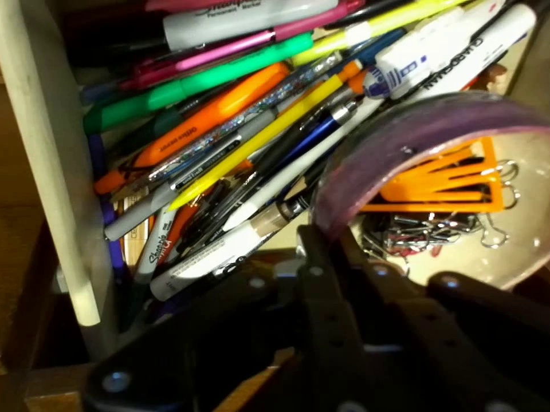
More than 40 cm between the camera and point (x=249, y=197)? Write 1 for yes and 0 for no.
0
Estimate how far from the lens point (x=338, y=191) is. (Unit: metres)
Looks like 0.156 m.
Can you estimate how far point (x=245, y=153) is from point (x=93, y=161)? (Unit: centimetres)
I'd say 9.2 cm.
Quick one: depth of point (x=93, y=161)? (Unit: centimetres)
Its depth is about 24.8 cm.
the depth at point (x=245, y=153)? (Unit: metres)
Looks like 0.253 m.
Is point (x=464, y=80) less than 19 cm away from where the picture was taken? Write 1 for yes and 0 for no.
0
